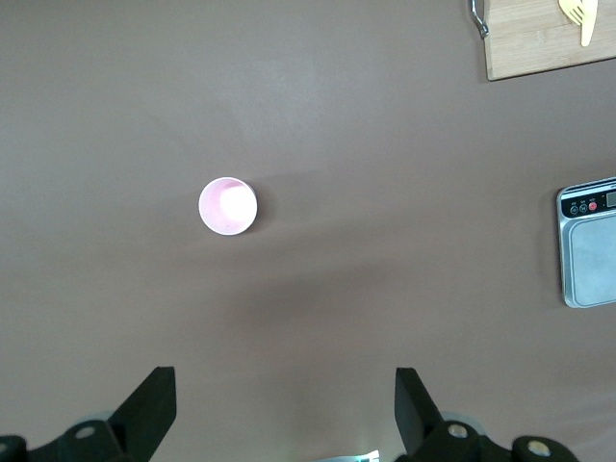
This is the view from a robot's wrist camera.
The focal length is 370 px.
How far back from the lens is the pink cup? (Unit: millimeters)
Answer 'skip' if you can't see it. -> I'd say 564mm.
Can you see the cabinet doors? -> nope
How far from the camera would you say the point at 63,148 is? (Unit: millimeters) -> It's about 542mm away.
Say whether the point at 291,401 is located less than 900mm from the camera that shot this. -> yep
